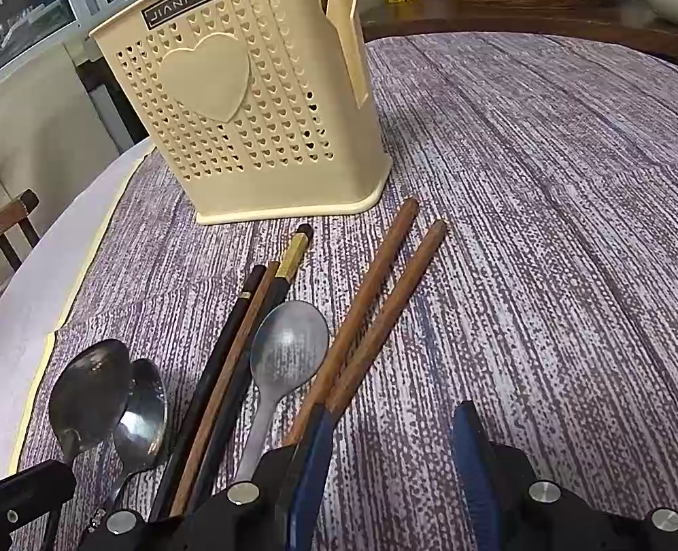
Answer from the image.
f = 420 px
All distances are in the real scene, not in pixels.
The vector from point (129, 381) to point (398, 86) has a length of 34 cm.
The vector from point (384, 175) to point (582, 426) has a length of 18 cm.
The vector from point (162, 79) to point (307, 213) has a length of 12 cm.
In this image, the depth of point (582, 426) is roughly 11 cm.
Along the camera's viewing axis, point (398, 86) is 36 cm out.
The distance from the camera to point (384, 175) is 25 cm.
